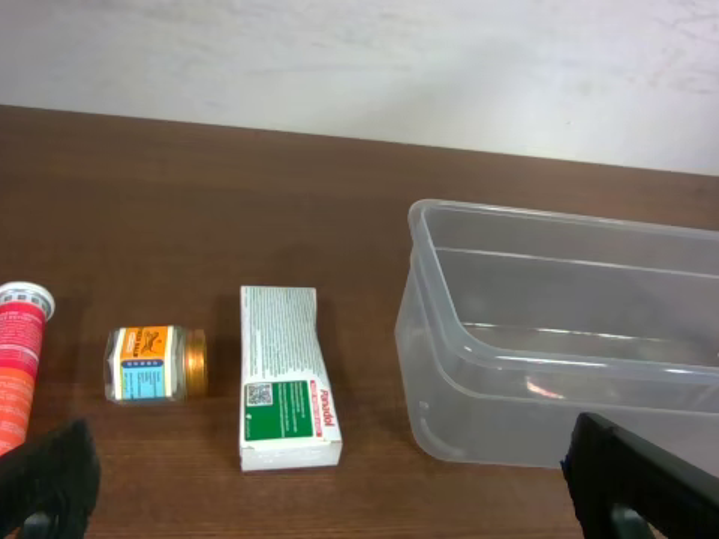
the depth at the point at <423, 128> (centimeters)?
~62.2 cm
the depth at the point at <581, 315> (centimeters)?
~37.3 cm
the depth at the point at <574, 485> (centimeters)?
~9.5 cm
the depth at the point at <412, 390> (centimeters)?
~29.0 cm
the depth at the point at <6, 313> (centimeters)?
~26.2 cm
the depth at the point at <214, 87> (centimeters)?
~55.3 cm
